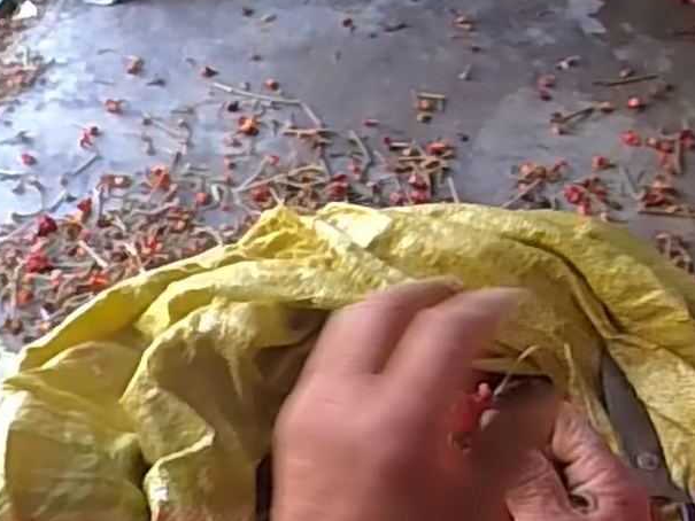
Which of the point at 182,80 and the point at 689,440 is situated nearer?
the point at 689,440

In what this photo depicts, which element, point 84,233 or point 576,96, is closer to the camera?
point 84,233

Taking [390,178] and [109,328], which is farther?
[390,178]

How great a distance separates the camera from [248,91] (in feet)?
4.64

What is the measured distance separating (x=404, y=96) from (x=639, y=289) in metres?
0.91

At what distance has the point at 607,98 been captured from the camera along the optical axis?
1403 millimetres

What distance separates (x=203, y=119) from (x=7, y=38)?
428mm

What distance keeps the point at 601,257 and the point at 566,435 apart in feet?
0.65

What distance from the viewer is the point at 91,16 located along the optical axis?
1.56m

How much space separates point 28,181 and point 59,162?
0.181 ft

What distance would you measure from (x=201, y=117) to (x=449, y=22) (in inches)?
19.71

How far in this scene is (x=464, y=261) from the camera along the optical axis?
0.58 metres

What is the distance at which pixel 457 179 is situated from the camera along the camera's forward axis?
128.3 centimetres

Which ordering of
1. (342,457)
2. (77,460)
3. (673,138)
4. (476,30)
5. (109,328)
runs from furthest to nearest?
(476,30) > (673,138) > (109,328) > (77,460) > (342,457)

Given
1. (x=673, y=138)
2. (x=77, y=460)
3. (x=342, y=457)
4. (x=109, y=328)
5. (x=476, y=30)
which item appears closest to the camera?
(x=342, y=457)

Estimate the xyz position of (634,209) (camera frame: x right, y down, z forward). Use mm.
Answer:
(437, -78, 1243)

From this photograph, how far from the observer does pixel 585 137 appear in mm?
1367

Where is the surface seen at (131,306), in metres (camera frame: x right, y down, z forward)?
(-0.165, 0.035, 0.651)

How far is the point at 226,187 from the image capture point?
50.44 inches

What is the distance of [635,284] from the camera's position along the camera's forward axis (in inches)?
21.50

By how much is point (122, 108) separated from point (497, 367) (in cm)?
99.7

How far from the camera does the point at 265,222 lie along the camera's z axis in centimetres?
67.5

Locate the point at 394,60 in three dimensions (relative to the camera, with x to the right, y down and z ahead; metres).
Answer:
(0.084, -0.356, 1.457)
